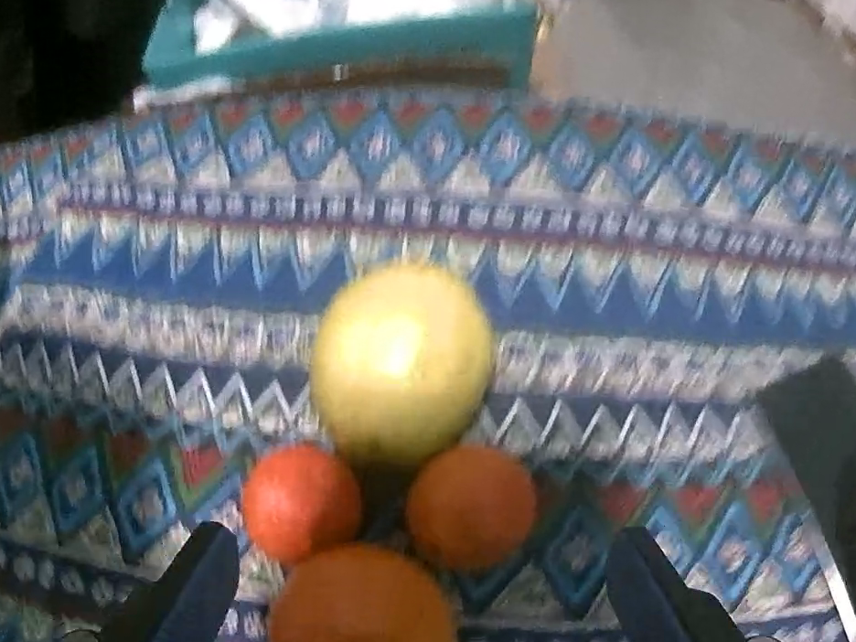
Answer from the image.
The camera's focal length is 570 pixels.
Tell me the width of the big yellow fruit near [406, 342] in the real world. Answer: It's about 6.5 cm across.
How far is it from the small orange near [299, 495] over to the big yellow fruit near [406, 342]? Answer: My estimate is 6.4 cm.
